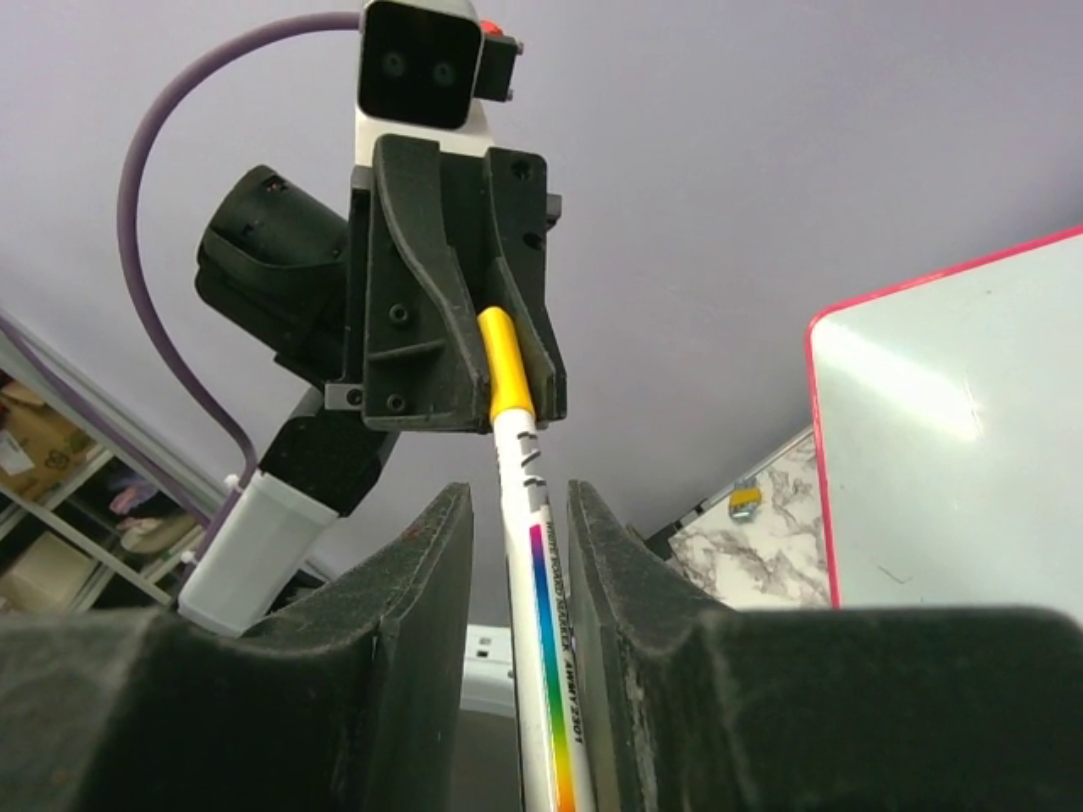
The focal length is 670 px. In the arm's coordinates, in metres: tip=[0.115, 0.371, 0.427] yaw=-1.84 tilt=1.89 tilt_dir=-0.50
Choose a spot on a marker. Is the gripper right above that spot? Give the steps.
Marker: pixel (554, 765)
Going straight down, the gripper lands at: (518, 497)
Gap right in the image ≈ 0.005 m
Gap up in the image ≈ -0.063 m
Image right, in the arm's axes = (cos(yaw), sin(yaw)) = (cos(-1.84), sin(-1.84)) = (-0.266, -0.964)
Image up, in the arm's axes = (-sin(yaw), cos(yaw)) = (0.964, -0.266)
Move = gap right × image right + gap up × image up = 0.005 × (-0.266, -0.964) + (-0.063) × (0.964, -0.266) = (-0.062, 0.012) m
New position = tip + move = (0.115, 0.371) + (-0.062, 0.012) = (0.053, 0.383) m
Distance to move = √((-0.062)² + 0.012²) = 0.063 m
Lined up (within 0.02 m)? 0.063 ≥ 0.02, so no
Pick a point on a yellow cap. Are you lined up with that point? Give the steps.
Yellow cap: pixel (498, 330)
Going straight down, the gripper lands at: (518, 497)
Gap right in the image ≈ 0.009 m, ignoring height (the point only appears left of the landing spot because of the viewpoint)
Gap up in the image ≈ 0.044 m
Image right, in the arm's axes = (cos(yaw), sin(yaw)) = (cos(-1.84), sin(-1.84)) = (-0.266, -0.964)
Image up, in the arm's axes = (-sin(yaw), cos(yaw)) = (0.964, -0.266)
Move = gap right × image right + gap up × image up = 0.009 × (-0.266, -0.964) + 0.044 × (0.964, -0.266) = (0.040, -0.020) m
New position = tip + move = (0.115, 0.371) + (0.040, -0.020) = (0.155, 0.351) m
Distance to move = √(0.040² + (-0.020)²) = 0.045 m
Lined up (within 0.02 m)? 0.045 ≥ 0.02, so no
